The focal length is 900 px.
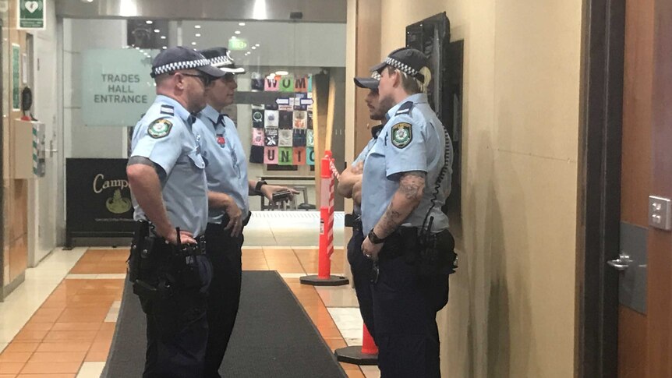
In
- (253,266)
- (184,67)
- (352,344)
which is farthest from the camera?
(253,266)

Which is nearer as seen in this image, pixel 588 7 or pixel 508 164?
pixel 588 7

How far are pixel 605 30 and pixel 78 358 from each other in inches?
154

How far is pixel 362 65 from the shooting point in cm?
735

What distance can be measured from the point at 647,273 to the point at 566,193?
1.64 feet

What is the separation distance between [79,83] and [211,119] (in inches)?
267

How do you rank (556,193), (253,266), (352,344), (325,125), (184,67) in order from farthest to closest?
(325,125), (253,266), (352,344), (184,67), (556,193)

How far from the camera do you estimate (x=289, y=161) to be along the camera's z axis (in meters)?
11.7

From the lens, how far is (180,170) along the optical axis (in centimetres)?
357

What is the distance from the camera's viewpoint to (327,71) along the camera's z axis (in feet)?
36.7

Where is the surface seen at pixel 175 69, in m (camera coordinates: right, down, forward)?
(-0.66, -0.49, 3.73)

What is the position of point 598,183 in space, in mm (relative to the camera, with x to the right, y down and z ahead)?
(827, -17, 2842)

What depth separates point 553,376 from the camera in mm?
3158

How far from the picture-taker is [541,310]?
10.7ft

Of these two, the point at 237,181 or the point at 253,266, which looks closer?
the point at 237,181

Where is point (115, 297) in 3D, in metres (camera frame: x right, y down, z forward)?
(-1.81, 0.89, 7.40)

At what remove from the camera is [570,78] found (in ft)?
9.83

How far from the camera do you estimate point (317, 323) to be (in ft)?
21.4

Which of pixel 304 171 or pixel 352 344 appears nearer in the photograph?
pixel 352 344

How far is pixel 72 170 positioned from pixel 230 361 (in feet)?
18.6

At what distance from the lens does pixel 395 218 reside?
3.49 metres

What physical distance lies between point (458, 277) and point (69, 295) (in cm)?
420

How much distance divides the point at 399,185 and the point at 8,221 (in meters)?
5.00
